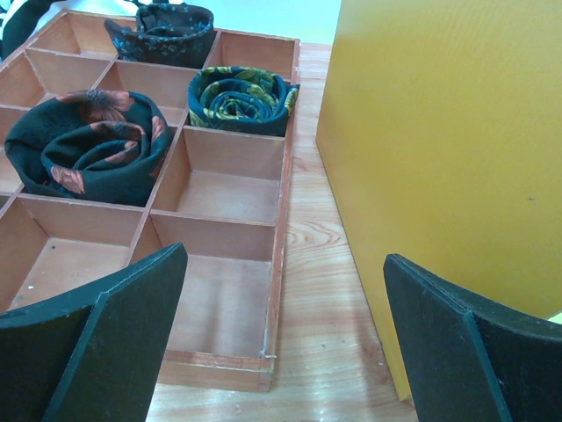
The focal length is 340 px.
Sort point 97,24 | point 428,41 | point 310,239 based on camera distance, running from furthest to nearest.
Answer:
point 97,24, point 310,239, point 428,41

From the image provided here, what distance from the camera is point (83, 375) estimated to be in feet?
0.25

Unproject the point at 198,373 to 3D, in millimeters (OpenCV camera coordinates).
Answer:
(-46, 83, 178)

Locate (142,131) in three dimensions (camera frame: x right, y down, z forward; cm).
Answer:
(-10.4, -6.0, 24.8)

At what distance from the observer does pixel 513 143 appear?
111mm

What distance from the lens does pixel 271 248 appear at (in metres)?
0.24

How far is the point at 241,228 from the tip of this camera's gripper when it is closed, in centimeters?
8.2

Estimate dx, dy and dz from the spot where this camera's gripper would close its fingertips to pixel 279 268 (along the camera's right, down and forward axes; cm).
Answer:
(-0.3, 1.3, 5.3)

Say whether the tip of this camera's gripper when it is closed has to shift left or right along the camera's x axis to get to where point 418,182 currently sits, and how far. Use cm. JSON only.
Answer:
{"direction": "right", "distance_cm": 6.5}

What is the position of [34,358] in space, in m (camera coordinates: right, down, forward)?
(-0.045, 0.026, 0.061)

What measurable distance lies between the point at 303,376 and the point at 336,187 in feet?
0.49

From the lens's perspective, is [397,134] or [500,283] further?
[397,134]

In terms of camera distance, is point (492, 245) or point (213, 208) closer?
point (492, 245)

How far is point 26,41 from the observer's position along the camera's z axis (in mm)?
323

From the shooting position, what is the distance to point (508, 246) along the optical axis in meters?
0.12

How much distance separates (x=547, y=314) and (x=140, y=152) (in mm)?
244

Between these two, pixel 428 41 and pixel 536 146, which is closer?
pixel 536 146

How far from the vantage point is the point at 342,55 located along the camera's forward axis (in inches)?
9.94

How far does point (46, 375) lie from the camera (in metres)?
0.06

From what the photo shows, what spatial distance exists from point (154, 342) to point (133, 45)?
29.2 centimetres

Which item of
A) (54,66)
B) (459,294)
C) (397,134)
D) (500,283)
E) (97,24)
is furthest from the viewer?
(97,24)

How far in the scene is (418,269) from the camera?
0.12 m

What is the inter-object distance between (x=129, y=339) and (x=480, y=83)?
0.14 metres

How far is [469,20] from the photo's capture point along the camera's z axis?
5.00 inches

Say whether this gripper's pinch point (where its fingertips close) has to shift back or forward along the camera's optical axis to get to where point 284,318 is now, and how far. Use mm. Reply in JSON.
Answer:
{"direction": "forward", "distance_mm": 81}

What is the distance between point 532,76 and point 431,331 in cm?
8.3

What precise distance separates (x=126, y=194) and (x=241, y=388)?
0.457 feet
